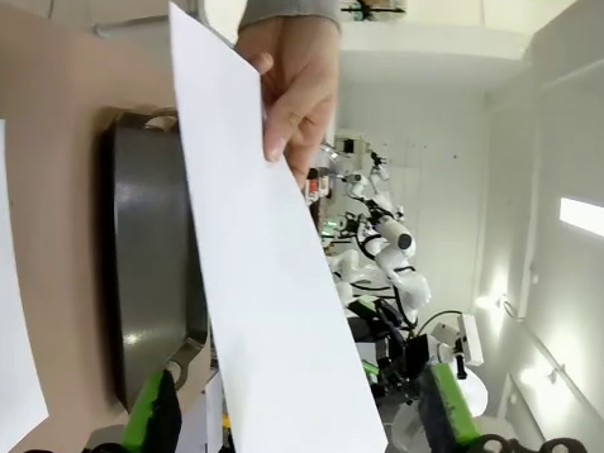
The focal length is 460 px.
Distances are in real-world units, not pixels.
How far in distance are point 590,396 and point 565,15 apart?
2.835 metres

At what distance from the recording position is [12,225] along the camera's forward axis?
0.356 m

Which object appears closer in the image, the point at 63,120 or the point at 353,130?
the point at 63,120

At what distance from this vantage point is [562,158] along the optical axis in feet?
10.130

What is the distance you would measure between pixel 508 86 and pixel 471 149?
997 mm

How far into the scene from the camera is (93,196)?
48.8cm

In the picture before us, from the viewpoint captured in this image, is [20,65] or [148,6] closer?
[20,65]

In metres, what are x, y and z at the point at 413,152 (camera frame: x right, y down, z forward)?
(1.359, -0.913, 5.422)

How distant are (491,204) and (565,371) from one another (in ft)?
8.516

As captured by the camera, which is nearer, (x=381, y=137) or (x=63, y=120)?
(x=63, y=120)

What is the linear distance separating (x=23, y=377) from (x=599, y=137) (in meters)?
3.125

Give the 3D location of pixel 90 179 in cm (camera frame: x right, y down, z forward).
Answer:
(-24.0, -5.6, 48.1)

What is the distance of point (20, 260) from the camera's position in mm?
369

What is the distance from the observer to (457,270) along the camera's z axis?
5.414 meters

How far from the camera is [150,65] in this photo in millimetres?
601

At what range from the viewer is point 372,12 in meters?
4.806

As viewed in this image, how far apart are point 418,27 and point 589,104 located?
2.336 metres

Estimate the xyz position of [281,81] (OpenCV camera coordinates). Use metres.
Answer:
(-0.014, -0.102, 0.309)

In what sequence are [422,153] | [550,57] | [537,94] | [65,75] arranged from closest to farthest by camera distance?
[65,75] < [550,57] < [537,94] < [422,153]

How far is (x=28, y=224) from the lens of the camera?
37.8 centimetres

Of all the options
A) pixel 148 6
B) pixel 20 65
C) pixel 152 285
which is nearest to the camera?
pixel 20 65

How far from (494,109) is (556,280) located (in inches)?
101.95

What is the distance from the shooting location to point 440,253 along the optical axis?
5.468m
